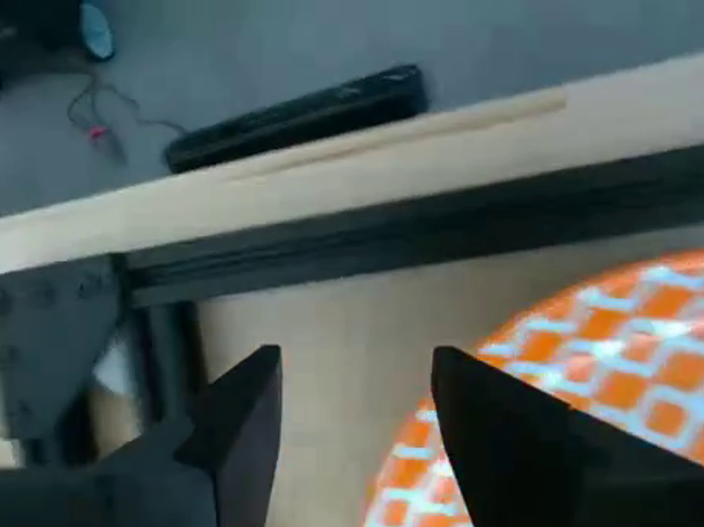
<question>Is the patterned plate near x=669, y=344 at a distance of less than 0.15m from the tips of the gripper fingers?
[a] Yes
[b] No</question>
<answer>a</answer>
